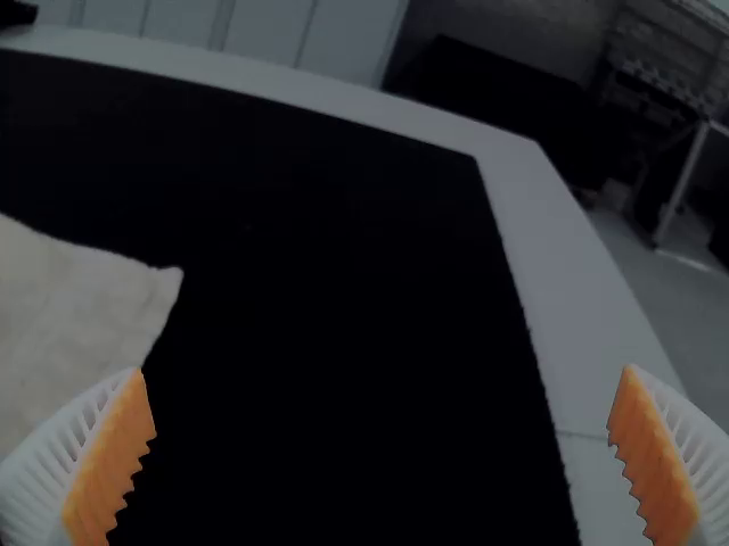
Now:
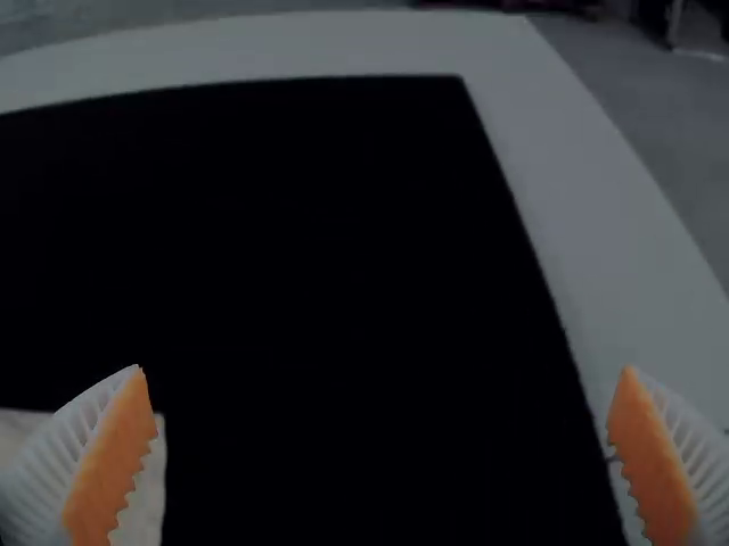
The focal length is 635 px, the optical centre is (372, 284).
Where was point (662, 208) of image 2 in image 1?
[631, 283]
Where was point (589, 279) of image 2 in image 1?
[564, 301]
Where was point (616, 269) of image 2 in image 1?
[588, 303]
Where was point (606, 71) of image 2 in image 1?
hidden
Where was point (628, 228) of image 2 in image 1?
[600, 284]
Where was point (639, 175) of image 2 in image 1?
[615, 259]
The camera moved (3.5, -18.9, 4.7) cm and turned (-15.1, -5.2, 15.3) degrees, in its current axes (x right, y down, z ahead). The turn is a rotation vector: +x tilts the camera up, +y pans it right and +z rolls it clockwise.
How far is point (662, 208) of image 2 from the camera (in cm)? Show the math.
In image 1: (631, 283)
Lens distortion: too large to triangulate
Depth ≈ 59.4 cm
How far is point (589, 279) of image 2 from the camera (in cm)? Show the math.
In image 1: (564, 301)
Lens distortion: too large to triangulate
Depth ≈ 51.4 cm
